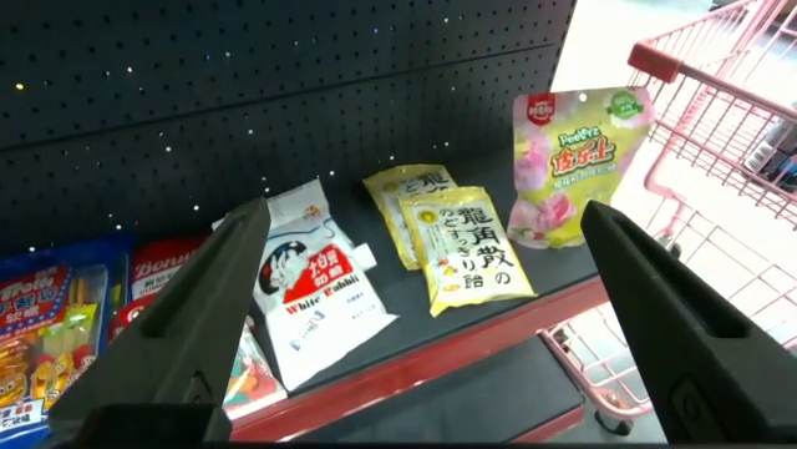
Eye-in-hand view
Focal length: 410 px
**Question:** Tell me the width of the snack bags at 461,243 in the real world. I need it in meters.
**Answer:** I'd estimate 0.124 meters.

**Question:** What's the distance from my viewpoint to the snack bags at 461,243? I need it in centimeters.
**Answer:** The depth is 52.2 centimeters.

